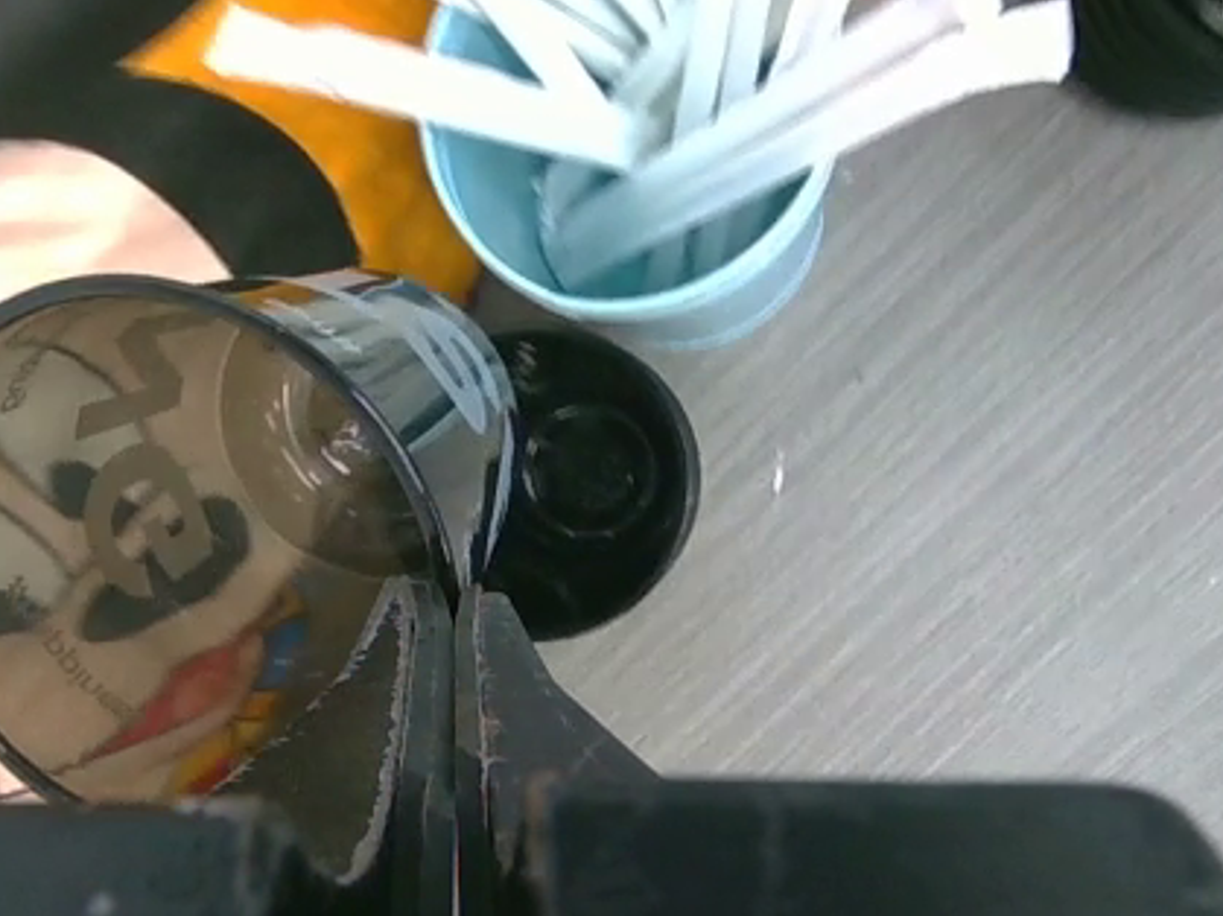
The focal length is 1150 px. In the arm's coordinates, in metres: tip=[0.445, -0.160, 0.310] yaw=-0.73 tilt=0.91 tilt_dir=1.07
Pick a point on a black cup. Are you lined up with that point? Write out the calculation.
Black cup: at (605, 485)
Going straight down, the gripper lands at: (645, 523)
Error right in the picture ≈ -0.016 m
Error up in the picture ≈ 0.011 m
Picture right, in the arm's axes = (cos(yaw), sin(yaw)) = (cos(-0.73), sin(-0.73)) = (0.745, -0.667)
Picture up, in the arm's axes = (-sin(yaw), cos(yaw)) = (0.667, 0.745)
Move = error right * picture right + error up * picture up = -0.016 * (0.745, -0.667) + 0.011 * (0.667, 0.745) = (-0.005, 0.019) m
New position = tip + move = (0.445, -0.160) + (-0.005, 0.019) = (0.440, -0.141) m
Length of the move = sqrt((-0.005)^2 + 0.019^2) = 0.01965 m
Lined up (within 0.02 m)? 0.01965 < 0.02, so yes
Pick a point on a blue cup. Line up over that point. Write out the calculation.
Blue cup: at (483, 179)
Going straight down, the gripper lands at: (645, 523)
Error right in the picture ≈ -0.045 m
Error up in the picture ≈ 0.102 m
Picture right, in the arm's axes = (cos(yaw), sin(yaw)) = (cos(-0.73), sin(-0.73)) = (0.745, -0.667)
Picture up, in the arm's axes = (-sin(yaw), cos(yaw)) = (0.667, 0.745)
Move = error right * picture right + error up * picture up = -0.045 * (0.745, -0.667) + 0.102 * (0.667, 0.745) = (0.035, 0.106) m
New position = tip + move = (0.445, -0.160) + (0.035, 0.106) = (0.480, -0.054) m
Length of the move = sqrt(0.035^2 + 0.106^2) = 0.112 m
Lined up before moving (within 0.02 m)? 0.112 >= 0.02, so no
